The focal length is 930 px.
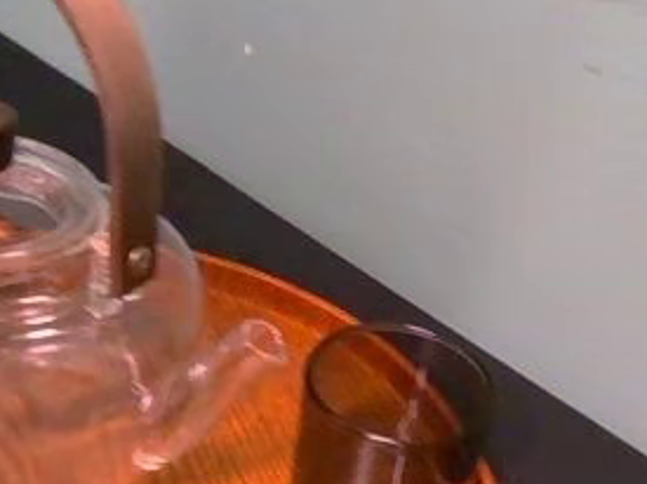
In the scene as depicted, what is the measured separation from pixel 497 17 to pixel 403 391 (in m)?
0.176

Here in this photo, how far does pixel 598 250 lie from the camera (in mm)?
399

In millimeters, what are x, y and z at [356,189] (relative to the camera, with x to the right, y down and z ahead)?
(19, -27, 506)

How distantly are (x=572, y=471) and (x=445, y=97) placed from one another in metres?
0.184

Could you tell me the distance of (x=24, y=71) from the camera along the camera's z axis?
682 millimetres

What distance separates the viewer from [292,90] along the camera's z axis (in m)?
0.526

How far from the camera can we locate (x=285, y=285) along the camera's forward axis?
0.442m

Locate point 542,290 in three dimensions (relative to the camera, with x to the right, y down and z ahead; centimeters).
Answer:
(10.2, 2.2, 42.6)

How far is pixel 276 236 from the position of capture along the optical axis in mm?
529

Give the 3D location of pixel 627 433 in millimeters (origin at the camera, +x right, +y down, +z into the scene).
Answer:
(139, 88, 407)

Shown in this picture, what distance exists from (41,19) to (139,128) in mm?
468

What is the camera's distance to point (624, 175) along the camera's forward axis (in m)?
0.381

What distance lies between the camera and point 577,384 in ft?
1.386

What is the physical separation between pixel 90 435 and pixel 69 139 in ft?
1.083

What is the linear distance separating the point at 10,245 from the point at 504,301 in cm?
23.4

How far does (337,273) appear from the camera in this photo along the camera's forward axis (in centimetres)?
50.1

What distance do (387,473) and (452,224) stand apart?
0.622 ft

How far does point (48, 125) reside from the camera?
2.005ft
